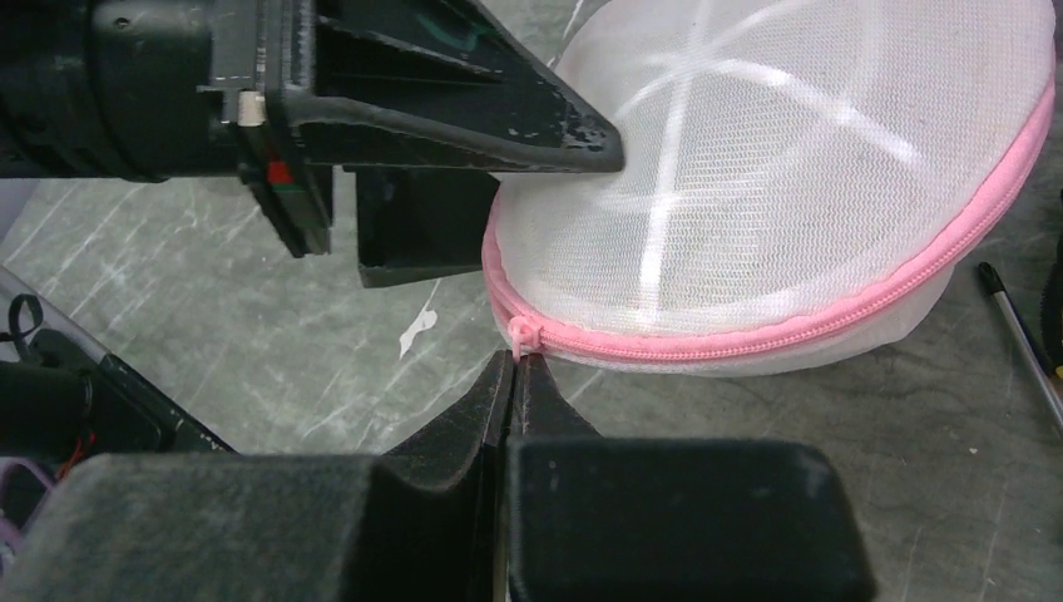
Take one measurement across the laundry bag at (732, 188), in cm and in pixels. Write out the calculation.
Physical size: about 12.4 cm
Edge pixels: (500, 188), (1018, 188)
Apparent size = 1018 - 500 = 518 px
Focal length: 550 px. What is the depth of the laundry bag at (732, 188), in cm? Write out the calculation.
Distance = focal length * physical size / apparent size = 550 * 12.4 / 518 = 13.2 cm
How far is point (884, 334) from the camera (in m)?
0.128
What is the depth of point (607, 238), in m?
0.141
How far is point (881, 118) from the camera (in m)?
0.120
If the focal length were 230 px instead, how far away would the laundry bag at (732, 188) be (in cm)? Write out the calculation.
Distance = focal length * physical size / apparent size = 230 * 12.4 / 518 = 5.5 cm
